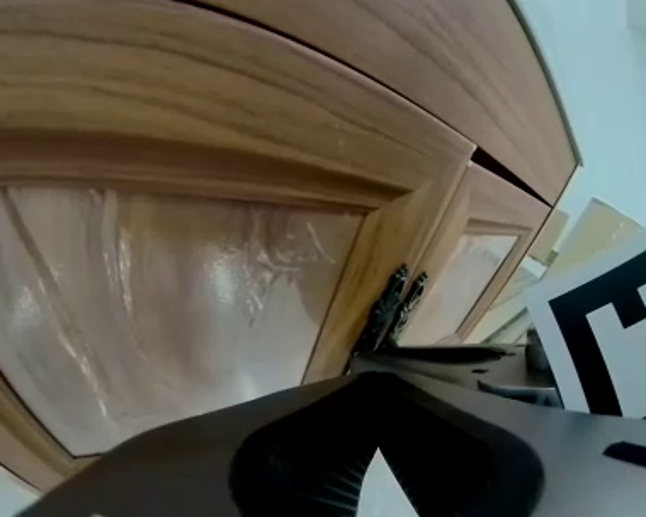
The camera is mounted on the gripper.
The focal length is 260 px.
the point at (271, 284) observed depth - 12.8 cm
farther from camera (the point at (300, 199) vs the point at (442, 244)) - the point at (442, 244)
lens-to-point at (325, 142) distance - 8.8 cm
